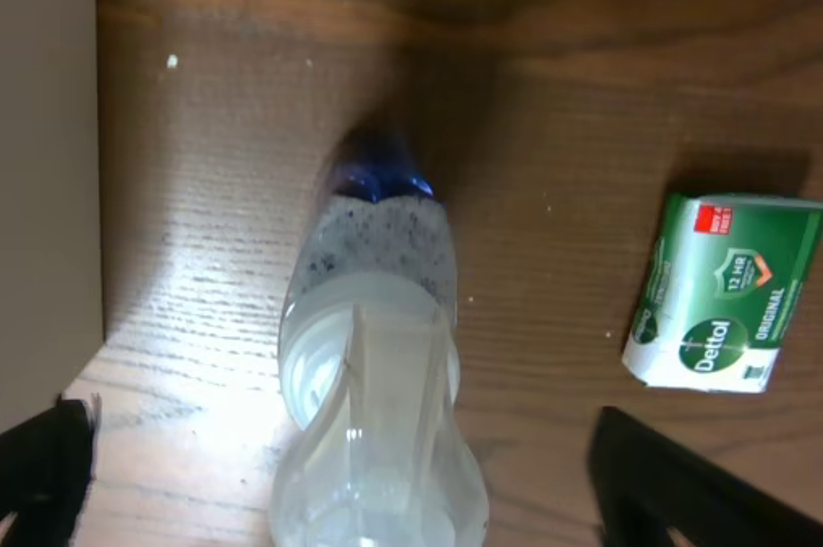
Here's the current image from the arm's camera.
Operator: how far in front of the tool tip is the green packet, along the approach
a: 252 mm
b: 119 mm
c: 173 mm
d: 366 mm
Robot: b
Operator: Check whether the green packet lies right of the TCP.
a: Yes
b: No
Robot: a
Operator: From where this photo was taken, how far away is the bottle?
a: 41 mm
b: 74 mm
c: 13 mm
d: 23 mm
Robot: b
